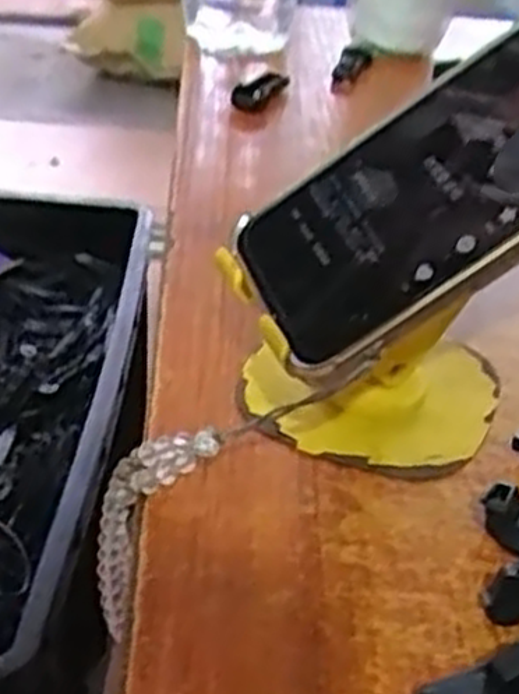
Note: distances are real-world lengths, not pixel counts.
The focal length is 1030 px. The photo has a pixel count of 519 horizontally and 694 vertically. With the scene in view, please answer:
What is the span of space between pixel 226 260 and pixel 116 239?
2.388 ft

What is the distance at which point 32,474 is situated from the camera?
2.653 feet

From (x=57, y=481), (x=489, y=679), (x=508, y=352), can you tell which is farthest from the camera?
(x=57, y=481)

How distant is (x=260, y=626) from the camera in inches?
11.45

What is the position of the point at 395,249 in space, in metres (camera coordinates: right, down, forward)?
(0.042, -0.030, 0.321)

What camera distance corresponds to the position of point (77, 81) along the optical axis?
6.808 feet

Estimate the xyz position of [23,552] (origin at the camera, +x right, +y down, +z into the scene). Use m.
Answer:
(-0.172, 0.149, 0.742)

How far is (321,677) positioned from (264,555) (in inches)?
1.86

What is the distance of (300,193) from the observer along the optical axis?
1.180 ft

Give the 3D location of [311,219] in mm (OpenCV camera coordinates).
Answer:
(18, -42, 349)

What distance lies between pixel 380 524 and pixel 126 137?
57.28 inches

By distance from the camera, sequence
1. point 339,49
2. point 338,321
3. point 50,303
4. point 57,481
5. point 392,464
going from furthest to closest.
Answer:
1. point 50,303
2. point 57,481
3. point 339,49
4. point 392,464
5. point 338,321

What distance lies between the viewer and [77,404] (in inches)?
34.32

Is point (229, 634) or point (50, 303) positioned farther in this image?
point (50, 303)

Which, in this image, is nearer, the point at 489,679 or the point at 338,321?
the point at 489,679

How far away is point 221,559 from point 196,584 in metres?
0.014

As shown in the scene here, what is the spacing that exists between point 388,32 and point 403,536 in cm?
40.2

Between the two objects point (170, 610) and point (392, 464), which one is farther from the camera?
point (392, 464)

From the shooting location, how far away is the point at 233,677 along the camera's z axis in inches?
10.83

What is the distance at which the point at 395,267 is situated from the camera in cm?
31.8

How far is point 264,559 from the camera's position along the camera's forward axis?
0.312 m

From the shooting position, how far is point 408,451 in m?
0.354

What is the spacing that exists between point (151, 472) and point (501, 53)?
178 mm
